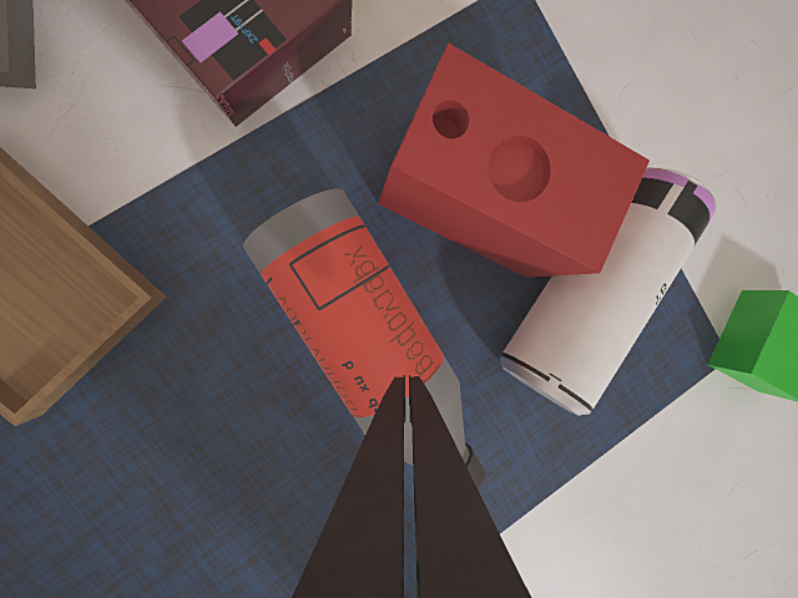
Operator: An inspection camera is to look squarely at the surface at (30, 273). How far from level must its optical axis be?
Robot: 90 deg
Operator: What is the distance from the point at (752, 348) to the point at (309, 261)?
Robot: 27 cm
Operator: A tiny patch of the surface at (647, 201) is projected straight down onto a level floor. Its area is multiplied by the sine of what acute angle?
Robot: 48 deg
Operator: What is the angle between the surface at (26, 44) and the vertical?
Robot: 0 deg
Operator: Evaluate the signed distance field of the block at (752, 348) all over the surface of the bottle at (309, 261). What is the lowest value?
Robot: 18 cm
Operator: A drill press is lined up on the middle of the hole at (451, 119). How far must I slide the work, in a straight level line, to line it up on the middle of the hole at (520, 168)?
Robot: 4 cm
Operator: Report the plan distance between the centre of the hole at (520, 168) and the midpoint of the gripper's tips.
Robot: 10 cm
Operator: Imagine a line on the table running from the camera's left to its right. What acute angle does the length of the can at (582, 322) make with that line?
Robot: 56 deg
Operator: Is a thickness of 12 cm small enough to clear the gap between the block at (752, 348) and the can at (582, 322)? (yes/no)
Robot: no
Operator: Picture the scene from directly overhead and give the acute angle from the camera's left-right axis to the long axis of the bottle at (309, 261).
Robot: 59 deg
